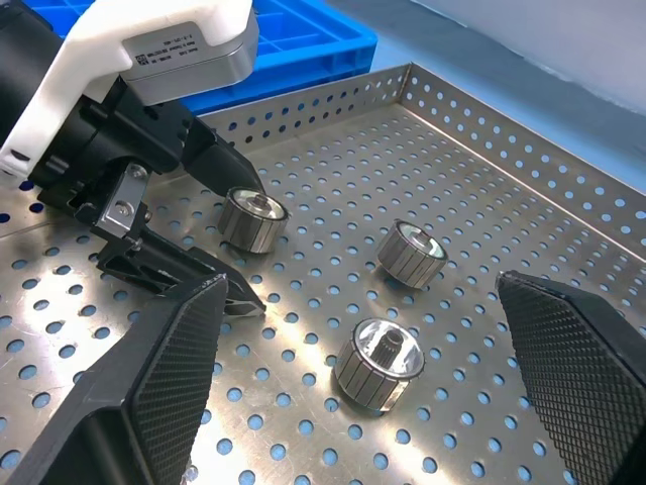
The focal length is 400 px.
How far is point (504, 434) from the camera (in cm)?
18.8
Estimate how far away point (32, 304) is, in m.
0.19
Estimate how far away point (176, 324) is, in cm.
7.1
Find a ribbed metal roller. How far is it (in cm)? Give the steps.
Location: (382, 358)
Edges: (346, 342), (408, 384)
Size in pixels = √((408 - 346)² + (384 - 342)²) = 75 px
Real size ≈ 3.1 cm
Distance from the camera = focal length · real size / size in pixels = 400 · 3.1 / 75 = 16.5 cm
